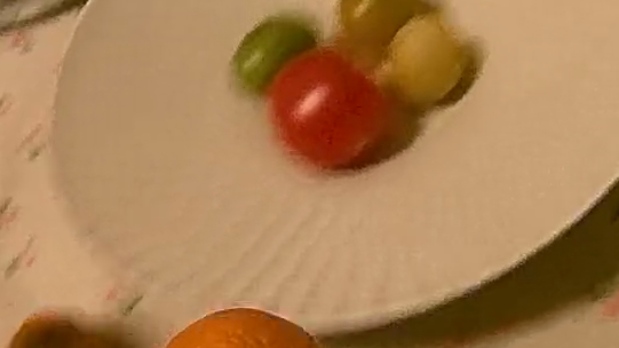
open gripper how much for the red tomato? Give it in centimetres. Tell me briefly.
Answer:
3.7 centimeters, roughly.
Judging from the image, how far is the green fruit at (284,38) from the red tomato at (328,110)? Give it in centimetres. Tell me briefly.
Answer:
About 4.0 centimeters apart.
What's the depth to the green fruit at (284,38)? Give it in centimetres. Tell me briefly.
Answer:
It's about 27.9 centimeters away.
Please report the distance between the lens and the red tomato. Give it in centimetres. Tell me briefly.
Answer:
The red tomato sits about 25.1 centimeters away.
